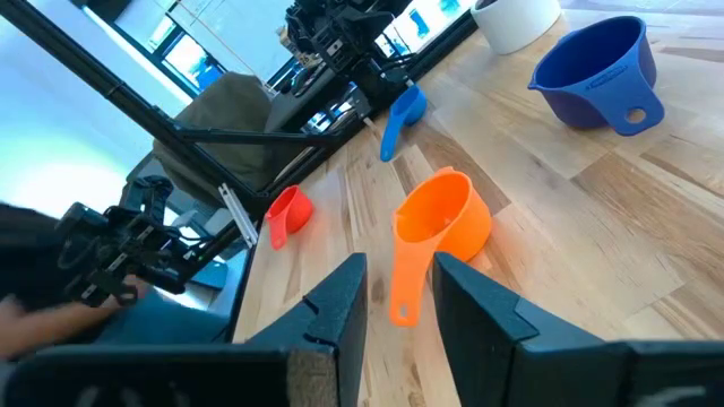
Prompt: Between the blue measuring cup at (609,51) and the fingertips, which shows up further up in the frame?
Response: The blue measuring cup at (609,51)

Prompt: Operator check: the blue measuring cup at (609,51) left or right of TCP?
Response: Right

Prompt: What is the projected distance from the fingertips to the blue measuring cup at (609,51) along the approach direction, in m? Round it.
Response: 0.24 m

